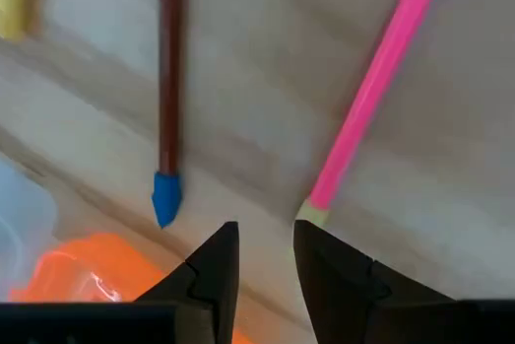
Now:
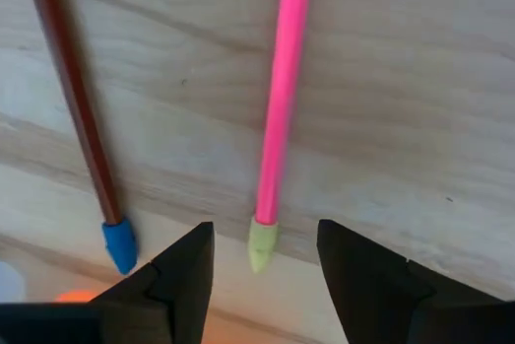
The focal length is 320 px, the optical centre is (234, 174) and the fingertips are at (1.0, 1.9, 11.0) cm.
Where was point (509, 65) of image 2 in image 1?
out of view
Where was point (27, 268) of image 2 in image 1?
[62, 200]
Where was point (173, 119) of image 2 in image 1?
[255, 86]
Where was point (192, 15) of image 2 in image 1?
out of view
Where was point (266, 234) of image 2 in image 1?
[317, 217]
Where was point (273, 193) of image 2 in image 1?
[334, 179]
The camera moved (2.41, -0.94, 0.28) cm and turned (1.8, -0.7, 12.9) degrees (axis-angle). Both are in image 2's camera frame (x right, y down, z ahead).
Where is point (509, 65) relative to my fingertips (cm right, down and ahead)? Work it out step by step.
Same point in image 1: out of view, so can't triangulate
Estimated depth ~ 9.5 cm
Right of the camera = (x - centre x) * depth / focal length = (509 - 234) * 9.5 / 320 = 8.2 cm
Down from the camera = (y - centre y) * depth / focal length = (65 - 174) * 9.5 / 320 = -3.2 cm
Offset = (right, down, depth) - fingertips = (8.2, -3.2, 9.5) - (1.0, 1.9, 11.0) = (7.2, -5.1, -1.5) cm
Between the fingers? no
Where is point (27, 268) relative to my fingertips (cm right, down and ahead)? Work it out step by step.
Same point in image 1: (62, 200)
Lens distortion: small
Without the rotation = (62, 200) rotated by (-1.8, 0.7, -12.9) degrees = (77, 247)
Parallax in x = 77 - 27 = 50 px
Pixels from centre = 77 - 234 = -157 px
Depth = (focal length * move right - pixels from centre * move ahead) / parallax = (320 * 2.41 - (-157) * 0.28) / 50 = (771.2 - (-43.96)) / 50 = 815.16 / 50 = 16.3 cm
Right of the camera ~ -10.7 cm
Down from the camera ~ 4.8 cm
Offset = (right, down, depth) - fingertips = (-10.7, 4.8, 16.3) - (1.0, 1.9, 11.0) = (-11.7, 2.9, 5.3) cm
Between the fingers? no
